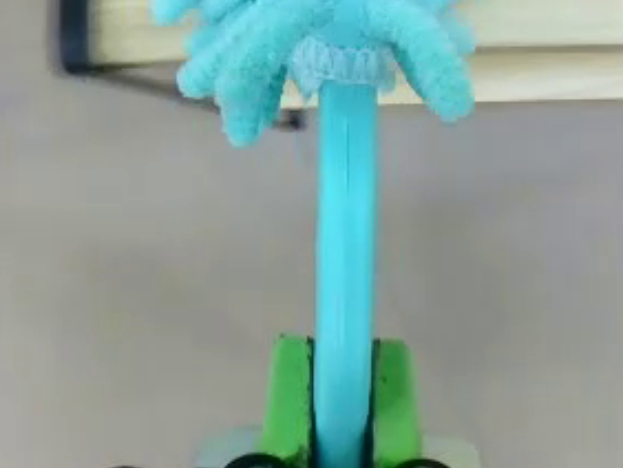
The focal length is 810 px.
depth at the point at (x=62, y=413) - 0.608 m
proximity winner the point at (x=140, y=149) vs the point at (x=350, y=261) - The point at (x=350, y=261)
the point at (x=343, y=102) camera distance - 0.139 m
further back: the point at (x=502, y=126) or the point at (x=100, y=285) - The point at (x=100, y=285)
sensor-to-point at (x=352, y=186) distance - 0.141 m
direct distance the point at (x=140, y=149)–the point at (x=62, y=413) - 0.220 m
